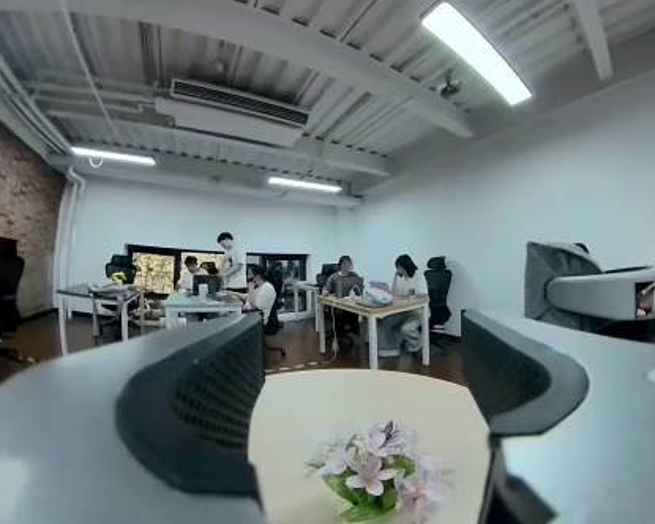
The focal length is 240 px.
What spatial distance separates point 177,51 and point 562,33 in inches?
142.08

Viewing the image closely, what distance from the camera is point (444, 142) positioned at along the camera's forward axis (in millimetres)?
2849

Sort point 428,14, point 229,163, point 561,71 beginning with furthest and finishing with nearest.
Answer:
point 229,163 > point 561,71 > point 428,14

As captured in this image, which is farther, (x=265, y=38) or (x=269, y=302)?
(x=269, y=302)

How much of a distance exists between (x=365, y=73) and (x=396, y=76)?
1.365 feet

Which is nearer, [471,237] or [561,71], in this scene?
[561,71]

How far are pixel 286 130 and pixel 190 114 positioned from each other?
3.546 feet

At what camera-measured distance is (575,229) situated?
1649mm

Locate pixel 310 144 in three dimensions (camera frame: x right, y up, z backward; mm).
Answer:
(-302, 1728, -3269)

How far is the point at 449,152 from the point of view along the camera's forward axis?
280.4 centimetres

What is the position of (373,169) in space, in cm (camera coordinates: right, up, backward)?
(76.6, 156.8, -379.6)

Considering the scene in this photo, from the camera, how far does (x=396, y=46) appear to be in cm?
145.0

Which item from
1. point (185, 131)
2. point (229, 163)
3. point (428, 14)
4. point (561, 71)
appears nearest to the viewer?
point (428, 14)

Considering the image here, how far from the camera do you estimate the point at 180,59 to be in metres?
1.63

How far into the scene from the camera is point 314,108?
2.50 meters

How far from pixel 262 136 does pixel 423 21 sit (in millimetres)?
2305

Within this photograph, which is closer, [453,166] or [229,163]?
[453,166]

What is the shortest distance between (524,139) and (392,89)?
69.10 inches

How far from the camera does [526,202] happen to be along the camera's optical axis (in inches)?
81.61

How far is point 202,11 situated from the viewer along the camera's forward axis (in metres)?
1.00

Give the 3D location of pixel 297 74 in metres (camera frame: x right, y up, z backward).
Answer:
(-0.372, 1.835, -1.926)

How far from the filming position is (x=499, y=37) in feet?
3.60

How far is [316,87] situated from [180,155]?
3.11 meters
